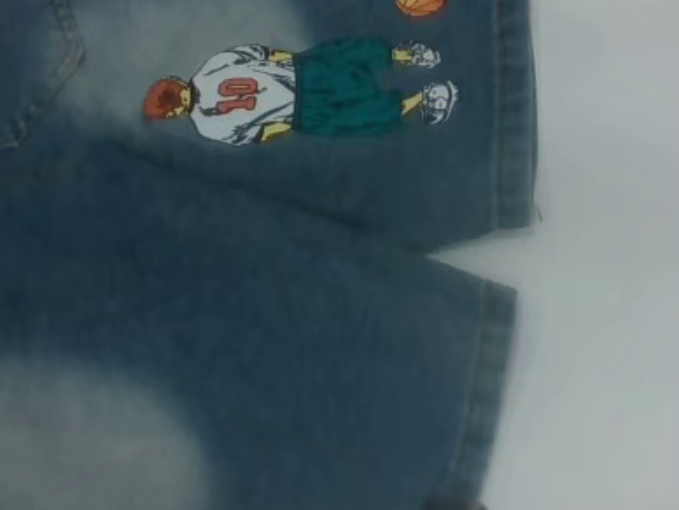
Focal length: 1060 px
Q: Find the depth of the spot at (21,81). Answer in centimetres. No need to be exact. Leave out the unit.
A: 61
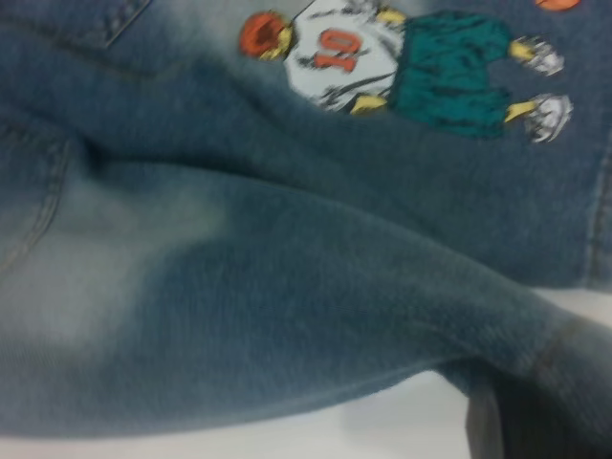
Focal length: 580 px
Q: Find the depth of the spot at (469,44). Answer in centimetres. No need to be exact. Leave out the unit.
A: 31
